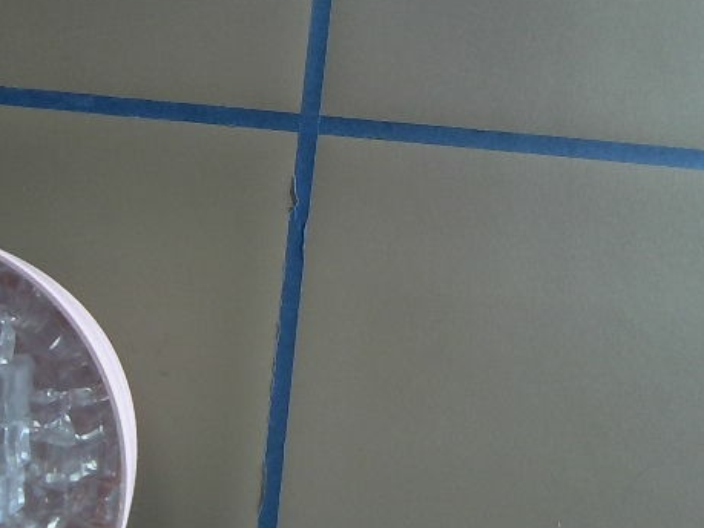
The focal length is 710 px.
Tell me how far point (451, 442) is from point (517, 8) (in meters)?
0.231

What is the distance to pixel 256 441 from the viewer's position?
37.9 cm

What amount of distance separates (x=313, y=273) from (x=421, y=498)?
0.131 meters

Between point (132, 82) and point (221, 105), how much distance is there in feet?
0.163

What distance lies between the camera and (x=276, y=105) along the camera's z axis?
37.3 cm

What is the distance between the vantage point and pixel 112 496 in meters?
0.329

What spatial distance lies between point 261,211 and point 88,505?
16.5cm

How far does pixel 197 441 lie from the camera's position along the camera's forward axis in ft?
1.242

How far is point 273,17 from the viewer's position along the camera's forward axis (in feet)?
1.218

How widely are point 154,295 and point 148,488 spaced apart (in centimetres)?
10.3

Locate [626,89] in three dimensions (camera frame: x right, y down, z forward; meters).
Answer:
(0.144, -0.091, 0.375)

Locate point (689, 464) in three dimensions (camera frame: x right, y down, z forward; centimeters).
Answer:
(17.5, 10.4, 38.2)

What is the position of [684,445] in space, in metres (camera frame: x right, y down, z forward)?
(0.173, 0.094, 0.382)

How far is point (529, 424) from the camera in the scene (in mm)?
381

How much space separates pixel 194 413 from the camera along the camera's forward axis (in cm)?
37.8

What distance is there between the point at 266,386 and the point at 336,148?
132 mm

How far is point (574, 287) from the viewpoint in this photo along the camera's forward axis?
37.8cm

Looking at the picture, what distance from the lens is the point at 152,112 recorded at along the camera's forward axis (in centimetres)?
37.2
